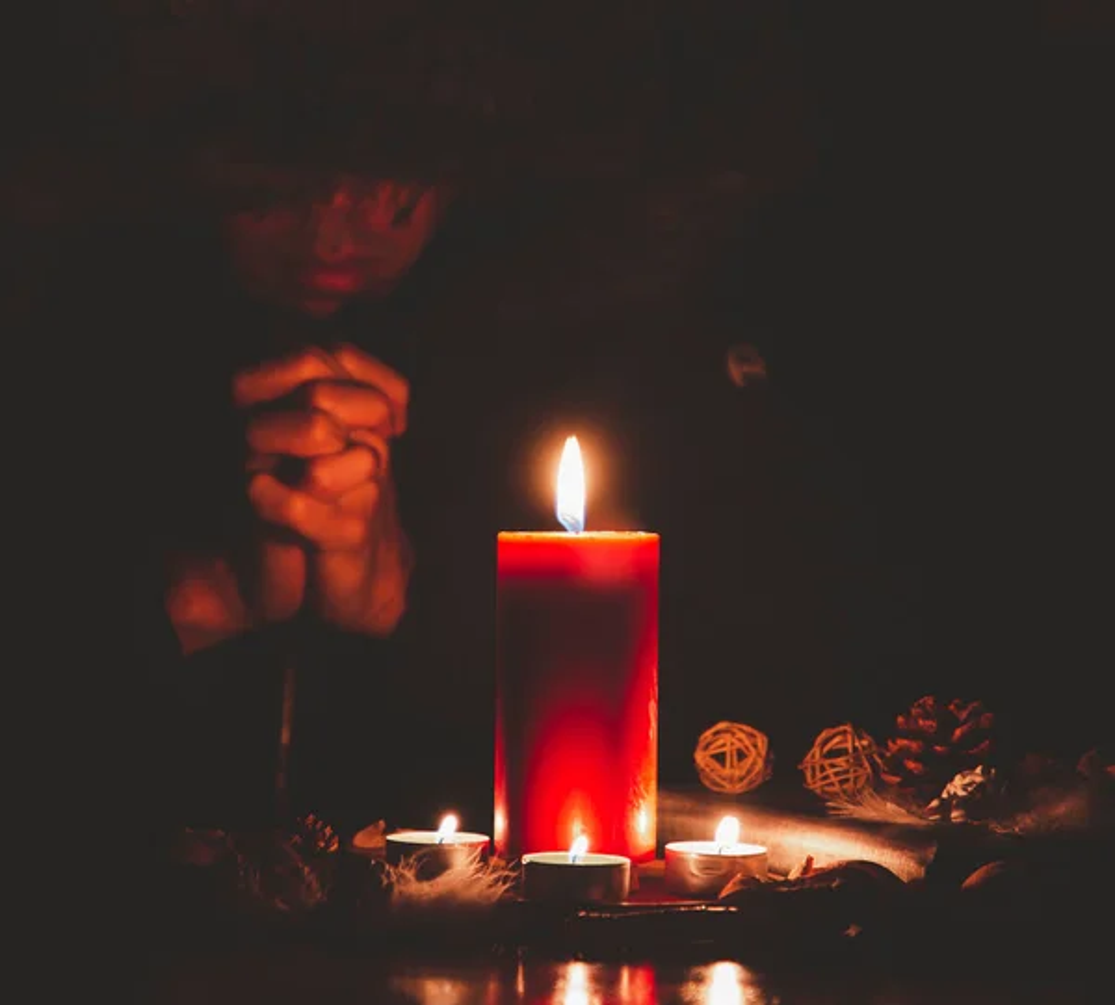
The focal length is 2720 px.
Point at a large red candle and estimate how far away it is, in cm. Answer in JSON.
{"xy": [577, 684], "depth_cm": 98.6}
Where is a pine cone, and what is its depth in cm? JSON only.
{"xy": [935, 745], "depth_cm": 115.9}
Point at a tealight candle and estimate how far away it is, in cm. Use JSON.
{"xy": [577, 875], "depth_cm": 93.6}
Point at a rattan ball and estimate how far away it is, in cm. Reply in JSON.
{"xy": [733, 758], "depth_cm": 118.6}
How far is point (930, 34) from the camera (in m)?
1.277
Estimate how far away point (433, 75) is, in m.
1.200
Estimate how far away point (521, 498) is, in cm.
140.8
